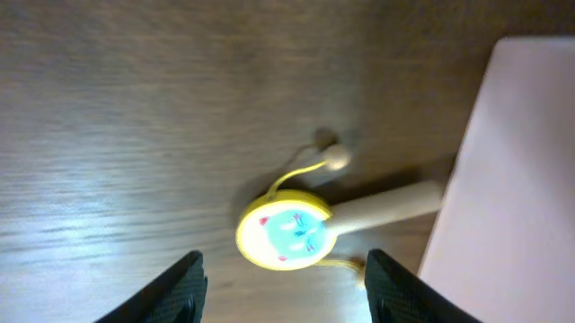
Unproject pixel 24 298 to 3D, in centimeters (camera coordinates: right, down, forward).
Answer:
(-15.4, 7.9, 16.9)

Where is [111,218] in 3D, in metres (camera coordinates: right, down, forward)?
(-0.090, 0.029, 0.147)

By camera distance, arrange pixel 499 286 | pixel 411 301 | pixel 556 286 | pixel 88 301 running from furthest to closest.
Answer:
1. pixel 88 301
2. pixel 499 286
3. pixel 556 286
4. pixel 411 301

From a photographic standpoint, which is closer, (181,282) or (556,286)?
(181,282)

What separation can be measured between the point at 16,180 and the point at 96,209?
0.035 meters

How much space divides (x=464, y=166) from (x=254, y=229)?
0.357 ft

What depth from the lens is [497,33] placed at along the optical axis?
0.391 feet

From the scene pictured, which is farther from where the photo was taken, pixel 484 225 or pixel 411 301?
pixel 484 225

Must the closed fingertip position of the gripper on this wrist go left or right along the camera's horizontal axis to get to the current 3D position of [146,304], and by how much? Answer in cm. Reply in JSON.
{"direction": "left", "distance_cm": 2.9}

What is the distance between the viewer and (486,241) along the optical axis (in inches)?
5.05

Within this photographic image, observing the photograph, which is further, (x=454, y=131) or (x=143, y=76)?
(x=454, y=131)

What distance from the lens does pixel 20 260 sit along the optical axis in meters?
0.155

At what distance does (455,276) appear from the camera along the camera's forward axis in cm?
15.1

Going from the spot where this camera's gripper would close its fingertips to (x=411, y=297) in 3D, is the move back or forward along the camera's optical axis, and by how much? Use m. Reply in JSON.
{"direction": "back", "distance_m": 0.032}

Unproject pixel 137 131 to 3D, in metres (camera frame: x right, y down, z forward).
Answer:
(-0.066, -0.013, 0.126)

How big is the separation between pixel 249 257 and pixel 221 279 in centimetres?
3.4

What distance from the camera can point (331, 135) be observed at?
13.5cm

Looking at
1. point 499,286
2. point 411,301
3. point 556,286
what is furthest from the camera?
point 499,286

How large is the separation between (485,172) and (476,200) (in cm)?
1.5

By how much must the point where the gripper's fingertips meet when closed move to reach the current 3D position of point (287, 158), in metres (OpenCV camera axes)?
(0.000, -0.036, 0.044)

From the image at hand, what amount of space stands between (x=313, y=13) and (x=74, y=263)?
17.7cm

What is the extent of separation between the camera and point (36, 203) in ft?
0.456

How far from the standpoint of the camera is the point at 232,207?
15.0 cm

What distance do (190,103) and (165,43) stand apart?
24 millimetres

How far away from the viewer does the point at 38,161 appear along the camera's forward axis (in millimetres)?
129

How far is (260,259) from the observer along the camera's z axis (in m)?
0.156

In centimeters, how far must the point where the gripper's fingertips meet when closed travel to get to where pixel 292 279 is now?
9.3
